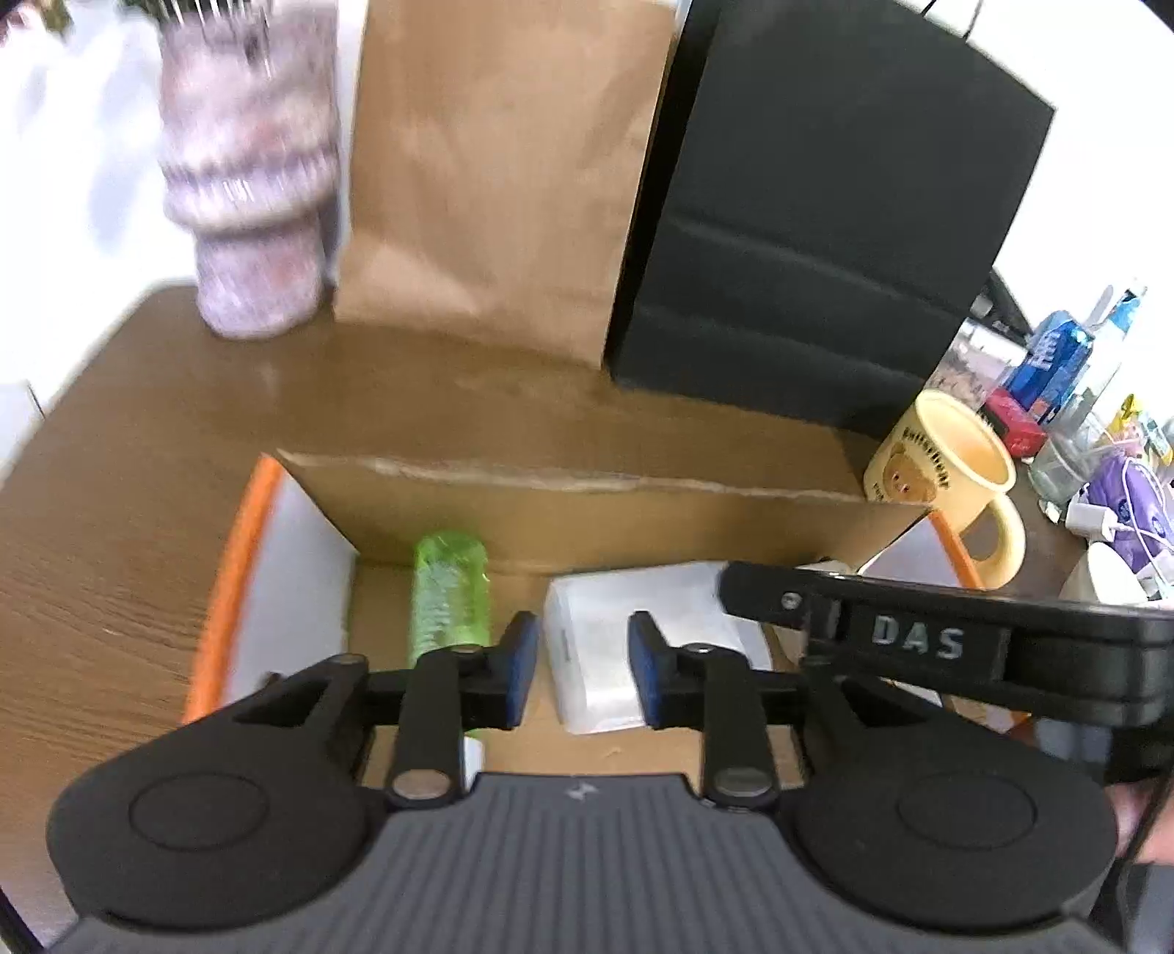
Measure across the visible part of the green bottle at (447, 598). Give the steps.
Real size: about 3.2 cm
Endpoints: (412, 598), (488, 598)
Apparent size = 488 - 412 = 76 px
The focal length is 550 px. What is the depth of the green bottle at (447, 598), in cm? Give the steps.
Depth = focal length * real size / apparent size = 550 * 3.2 / 76 = 23.2 cm
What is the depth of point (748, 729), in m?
0.07
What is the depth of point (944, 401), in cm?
34.3
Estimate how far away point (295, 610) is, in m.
0.18
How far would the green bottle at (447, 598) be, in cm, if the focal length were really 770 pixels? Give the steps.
Depth = focal length * real size / apparent size = 770 * 3.2 / 76 = 32.4 cm
